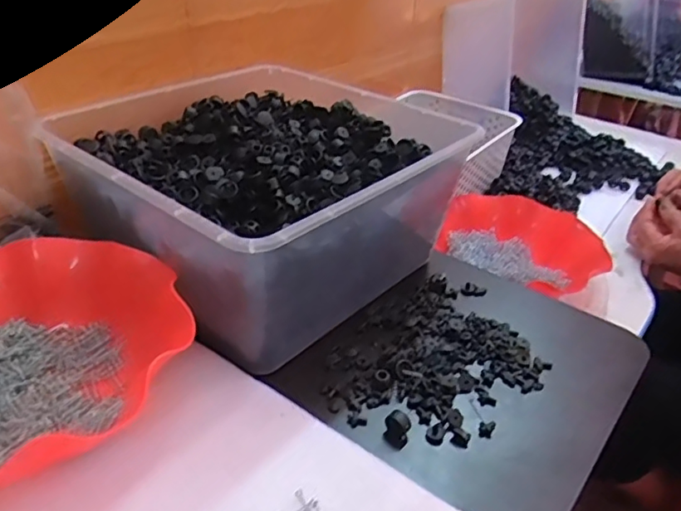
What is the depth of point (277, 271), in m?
0.482
